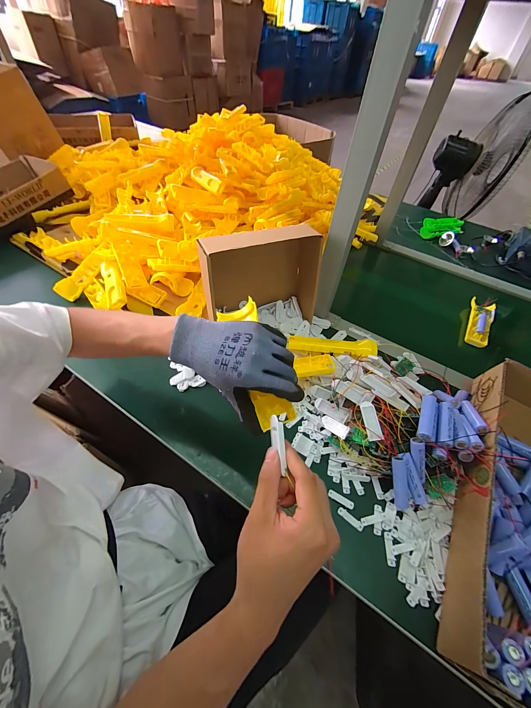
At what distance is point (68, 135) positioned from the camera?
3.621ft

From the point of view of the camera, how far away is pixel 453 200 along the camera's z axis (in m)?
1.048

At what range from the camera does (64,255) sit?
0.653 meters

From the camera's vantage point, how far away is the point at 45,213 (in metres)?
0.777

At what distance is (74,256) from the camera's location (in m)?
0.669

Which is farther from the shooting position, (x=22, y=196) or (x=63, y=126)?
(x=63, y=126)

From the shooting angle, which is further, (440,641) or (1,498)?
(440,641)

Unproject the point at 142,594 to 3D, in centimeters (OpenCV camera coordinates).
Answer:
(-15.7, 30.7, 34.2)

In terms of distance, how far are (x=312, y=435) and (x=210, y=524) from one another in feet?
0.833

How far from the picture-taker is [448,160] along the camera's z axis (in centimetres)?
98.5

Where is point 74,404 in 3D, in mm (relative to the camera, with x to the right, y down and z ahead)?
(-490, 129, 687)

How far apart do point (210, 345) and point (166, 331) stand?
5.9 centimetres

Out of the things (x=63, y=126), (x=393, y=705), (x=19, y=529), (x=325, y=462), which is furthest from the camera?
(x=63, y=126)

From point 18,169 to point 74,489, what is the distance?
100.7 centimetres

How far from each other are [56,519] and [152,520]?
5.28 inches

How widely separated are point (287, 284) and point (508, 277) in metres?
0.642

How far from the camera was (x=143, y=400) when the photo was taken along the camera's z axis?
1.534ft

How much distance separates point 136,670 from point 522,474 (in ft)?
1.854

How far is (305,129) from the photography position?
5.299ft

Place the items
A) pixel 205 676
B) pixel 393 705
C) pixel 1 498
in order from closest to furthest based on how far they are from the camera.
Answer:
pixel 205 676 → pixel 1 498 → pixel 393 705

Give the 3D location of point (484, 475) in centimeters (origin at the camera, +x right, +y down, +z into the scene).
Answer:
(28.2, 15.7, 34.5)

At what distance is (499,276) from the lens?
73.3 cm
